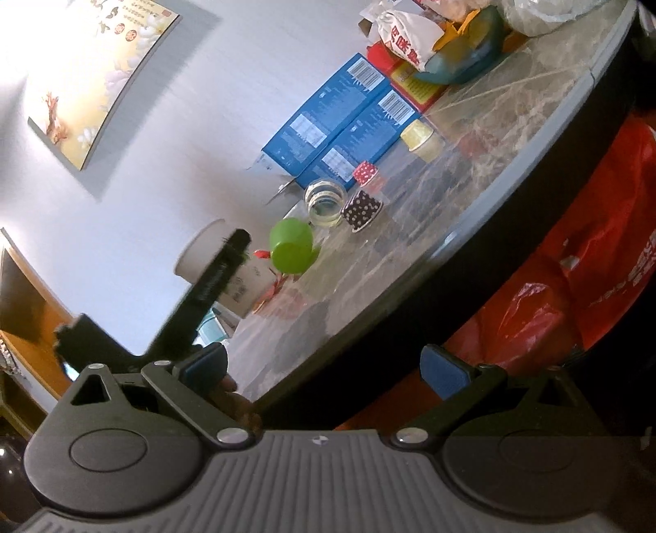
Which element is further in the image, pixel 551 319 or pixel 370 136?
pixel 370 136

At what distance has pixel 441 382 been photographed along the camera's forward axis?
0.352 feet

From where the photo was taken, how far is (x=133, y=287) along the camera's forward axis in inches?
39.68

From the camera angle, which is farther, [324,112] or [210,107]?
[210,107]

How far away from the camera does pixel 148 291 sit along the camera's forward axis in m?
1.01

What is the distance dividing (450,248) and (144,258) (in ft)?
3.53

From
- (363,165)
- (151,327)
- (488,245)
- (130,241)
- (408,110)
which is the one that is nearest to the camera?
(488,245)

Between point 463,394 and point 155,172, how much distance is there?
105.1cm

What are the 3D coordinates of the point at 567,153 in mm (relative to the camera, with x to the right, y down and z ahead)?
(153, -77, 137)

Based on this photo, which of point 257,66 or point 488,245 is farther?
point 257,66

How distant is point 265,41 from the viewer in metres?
0.71

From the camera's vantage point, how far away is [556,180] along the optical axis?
14.4 cm

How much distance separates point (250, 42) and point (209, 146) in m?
0.36

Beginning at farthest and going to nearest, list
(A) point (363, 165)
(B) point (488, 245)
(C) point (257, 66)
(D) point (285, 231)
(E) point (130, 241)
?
(E) point (130, 241) > (C) point (257, 66) > (A) point (363, 165) > (D) point (285, 231) > (B) point (488, 245)

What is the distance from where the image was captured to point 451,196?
0.643 feet

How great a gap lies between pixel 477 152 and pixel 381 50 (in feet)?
1.70

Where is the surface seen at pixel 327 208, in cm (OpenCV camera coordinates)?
(0.4, -10.1, 45.6)

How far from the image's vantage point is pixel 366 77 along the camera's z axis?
0.54 metres

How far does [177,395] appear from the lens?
0.225 ft

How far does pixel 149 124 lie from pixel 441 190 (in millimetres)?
981

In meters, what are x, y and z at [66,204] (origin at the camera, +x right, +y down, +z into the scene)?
(-1.046, -0.286, 0.884)

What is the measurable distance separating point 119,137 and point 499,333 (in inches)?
46.14

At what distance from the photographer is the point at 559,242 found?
0.26m
